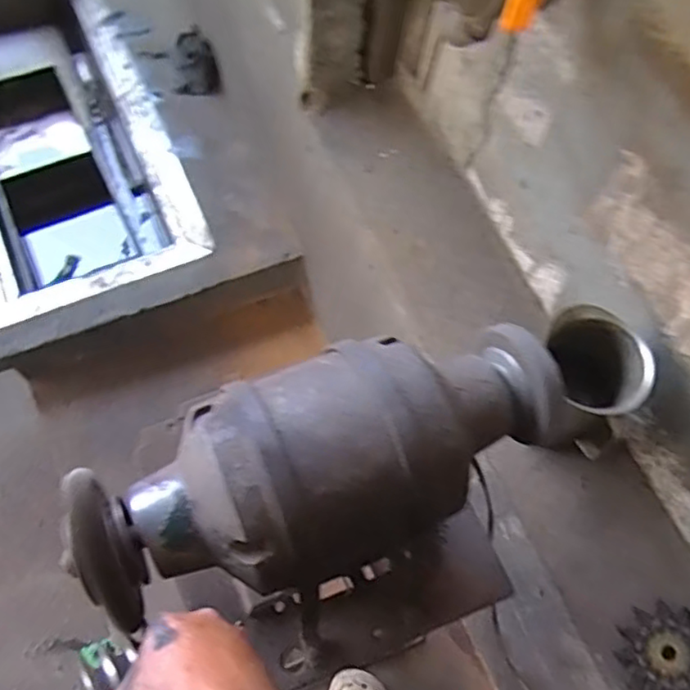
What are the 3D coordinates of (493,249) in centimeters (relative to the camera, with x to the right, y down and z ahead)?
(23.3, -14.9, 107.9)

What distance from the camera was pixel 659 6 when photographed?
70.6 cm

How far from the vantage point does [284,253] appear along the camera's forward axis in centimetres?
149.1

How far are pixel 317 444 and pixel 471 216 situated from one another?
74.6cm

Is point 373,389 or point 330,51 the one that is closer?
point 373,389

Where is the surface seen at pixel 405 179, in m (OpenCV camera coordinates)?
(0.097, -0.273, 1.126)

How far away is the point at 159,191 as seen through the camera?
61.65 inches

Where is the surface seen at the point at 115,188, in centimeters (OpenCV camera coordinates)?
(-60.4, -40.8, 168.5)

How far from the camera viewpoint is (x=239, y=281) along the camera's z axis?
1478mm

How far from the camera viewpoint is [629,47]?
75.6cm

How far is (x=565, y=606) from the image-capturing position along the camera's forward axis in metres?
0.901

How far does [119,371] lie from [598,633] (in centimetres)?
111.7

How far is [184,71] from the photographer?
1656 mm

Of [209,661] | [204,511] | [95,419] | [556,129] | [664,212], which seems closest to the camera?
[209,661]

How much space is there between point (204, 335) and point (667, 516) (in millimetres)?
1011

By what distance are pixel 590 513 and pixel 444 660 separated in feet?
1.893

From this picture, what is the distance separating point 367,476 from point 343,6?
0.859 m

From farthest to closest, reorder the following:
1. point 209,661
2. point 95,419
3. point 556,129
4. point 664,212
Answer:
point 95,419 > point 556,129 > point 664,212 > point 209,661

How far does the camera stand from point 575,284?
95.6 centimetres

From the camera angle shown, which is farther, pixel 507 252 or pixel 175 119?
pixel 175 119

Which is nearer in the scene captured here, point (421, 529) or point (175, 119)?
point (421, 529)

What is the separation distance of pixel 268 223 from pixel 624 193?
2.713 ft

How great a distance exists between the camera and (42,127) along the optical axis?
174.2 centimetres
